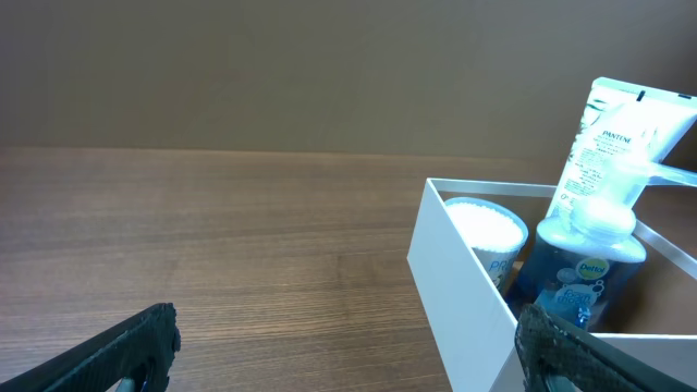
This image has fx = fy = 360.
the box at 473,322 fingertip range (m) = 0.178
